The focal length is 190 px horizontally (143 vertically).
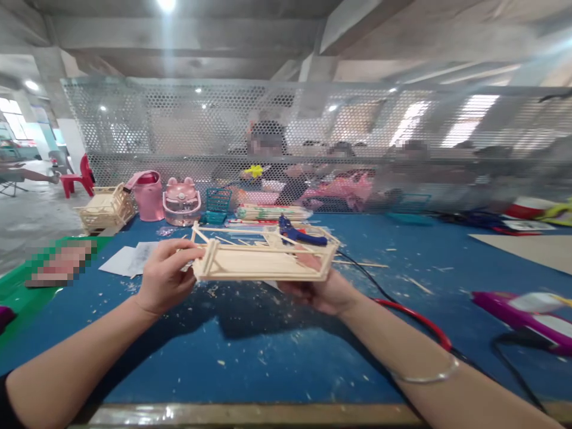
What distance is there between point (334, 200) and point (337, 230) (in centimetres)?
18.5

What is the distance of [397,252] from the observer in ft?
1.98

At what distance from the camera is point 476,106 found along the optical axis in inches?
231.51

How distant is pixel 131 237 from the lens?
0.41 m

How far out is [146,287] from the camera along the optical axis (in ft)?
0.59

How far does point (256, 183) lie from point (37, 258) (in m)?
0.90

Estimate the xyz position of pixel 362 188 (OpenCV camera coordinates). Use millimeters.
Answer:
(263, -129, 877)

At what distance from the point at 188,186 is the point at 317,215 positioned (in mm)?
488

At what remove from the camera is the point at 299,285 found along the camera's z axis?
297mm

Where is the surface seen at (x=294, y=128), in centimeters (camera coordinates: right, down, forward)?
(12.7, -232.7, 416.8)

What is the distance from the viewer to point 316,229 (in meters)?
0.60

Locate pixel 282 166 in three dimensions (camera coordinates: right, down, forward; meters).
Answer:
(-0.023, -0.325, 1.029)

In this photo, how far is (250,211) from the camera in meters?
0.62

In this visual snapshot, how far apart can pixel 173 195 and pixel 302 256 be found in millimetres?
407

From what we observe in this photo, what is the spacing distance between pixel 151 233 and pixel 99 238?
0.14 m

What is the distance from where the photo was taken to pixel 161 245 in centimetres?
19.3

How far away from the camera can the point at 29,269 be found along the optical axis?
21.5cm
